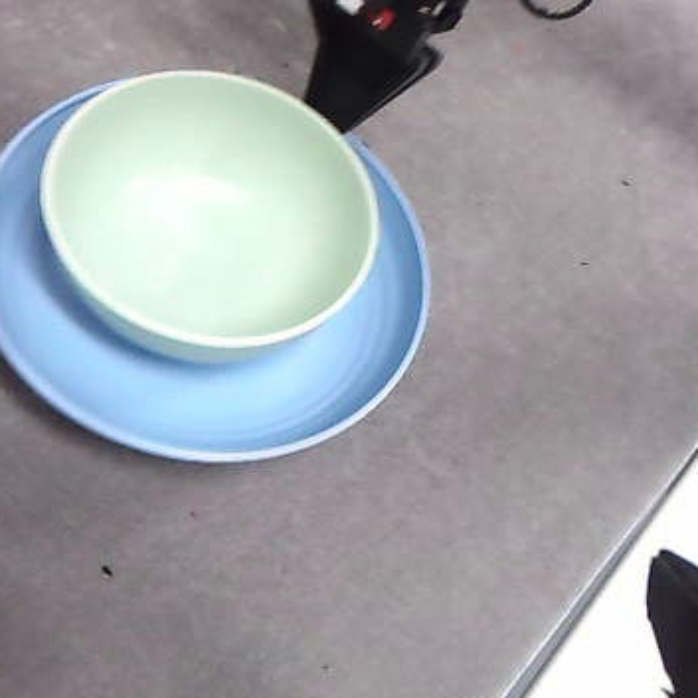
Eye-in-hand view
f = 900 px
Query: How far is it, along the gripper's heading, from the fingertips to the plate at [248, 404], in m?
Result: 0.273m
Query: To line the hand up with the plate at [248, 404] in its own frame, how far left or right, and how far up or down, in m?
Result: 0.034m to the left, 0.090m down
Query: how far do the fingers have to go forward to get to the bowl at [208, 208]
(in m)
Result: 0.345m
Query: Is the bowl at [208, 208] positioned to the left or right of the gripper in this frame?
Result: left
